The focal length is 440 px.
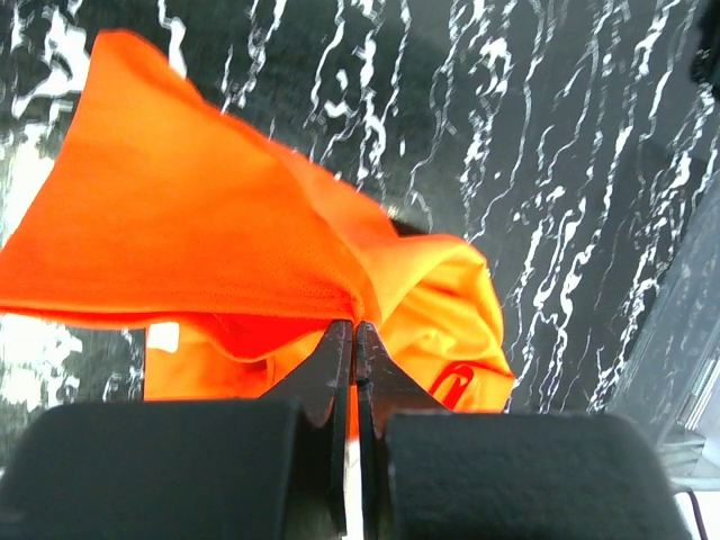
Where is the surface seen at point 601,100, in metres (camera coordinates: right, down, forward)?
(0.234, -0.170, 0.424)

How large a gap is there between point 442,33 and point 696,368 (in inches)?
25.29

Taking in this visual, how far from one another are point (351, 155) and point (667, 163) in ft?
1.306

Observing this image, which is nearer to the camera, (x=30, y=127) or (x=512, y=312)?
(x=30, y=127)

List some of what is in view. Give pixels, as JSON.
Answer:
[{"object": "orange cloth", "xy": [225, 225]}]

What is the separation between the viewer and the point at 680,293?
0.580 m

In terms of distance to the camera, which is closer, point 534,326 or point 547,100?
point 547,100

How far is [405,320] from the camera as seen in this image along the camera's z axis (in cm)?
36.7

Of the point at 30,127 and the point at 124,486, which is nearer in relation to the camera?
the point at 124,486

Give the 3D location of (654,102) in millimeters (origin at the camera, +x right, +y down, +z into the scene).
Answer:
(310, -181, 459)

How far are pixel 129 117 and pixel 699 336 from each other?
0.757 metres

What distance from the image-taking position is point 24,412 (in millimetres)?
277

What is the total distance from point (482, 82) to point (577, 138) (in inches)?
5.16

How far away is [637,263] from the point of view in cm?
52.2

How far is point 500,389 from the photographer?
1.416 feet

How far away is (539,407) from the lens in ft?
1.688

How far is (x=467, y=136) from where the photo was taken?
36.7 cm

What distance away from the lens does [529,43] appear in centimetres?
37.0
